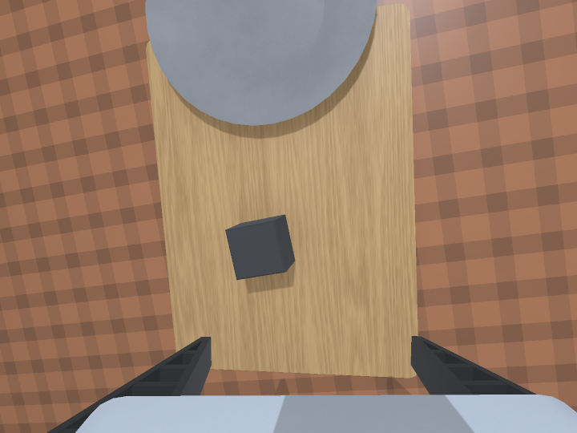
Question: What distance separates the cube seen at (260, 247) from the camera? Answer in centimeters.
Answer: Looks like 29.2 centimeters.

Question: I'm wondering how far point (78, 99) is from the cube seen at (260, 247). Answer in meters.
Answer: 0.217 meters

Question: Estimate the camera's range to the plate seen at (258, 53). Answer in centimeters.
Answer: About 30.9 centimeters from the camera.

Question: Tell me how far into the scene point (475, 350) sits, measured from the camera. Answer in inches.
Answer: It's about 12.2 inches away.

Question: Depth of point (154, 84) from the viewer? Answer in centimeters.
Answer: 33.4 centimeters from the camera.

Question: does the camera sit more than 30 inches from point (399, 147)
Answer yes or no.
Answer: no

